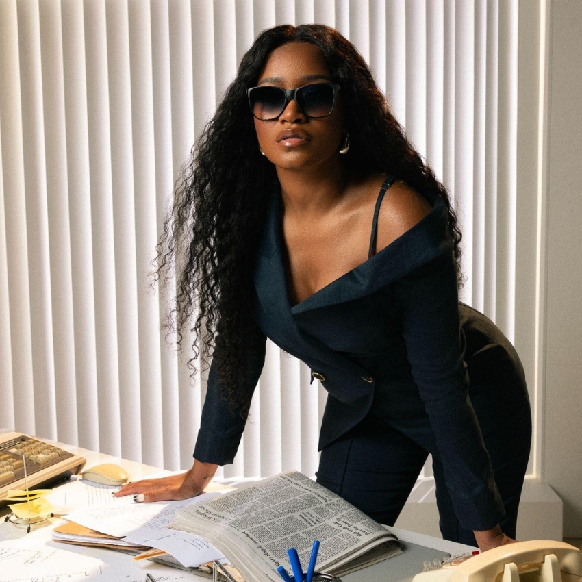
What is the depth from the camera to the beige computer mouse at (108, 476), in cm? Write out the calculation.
Edge pixels: (82, 474), (127, 474)
Real size across the view ≈ 9.6 cm
Size in the image = 127 - 82 = 45 px
Focal length ≈ 690 px
Depth = focal length × real size / size in the image = 690 × 9.6 / 45 = 147.2 cm
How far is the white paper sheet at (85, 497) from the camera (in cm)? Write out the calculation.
Edge pixels: (50, 504), (117, 488)
Real size across the view ≈ 13.6 cm
Size in the image = √((117 - 50)² + (504 - 488)²) = 69 px
Depth = focal length × real size / size in the image = 690 × 13.6 / 69 = 136.0 cm
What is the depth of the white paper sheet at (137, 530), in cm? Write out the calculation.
Edge pixels: (67, 515), (226, 560)
Real size across the view ≈ 28.1 cm
Size in the image = √((226 - 67)² + (560 - 515)²) = 165 px
Depth = focal length × real size / size in the image = 690 × 28.1 / 165 = 117.5 cm
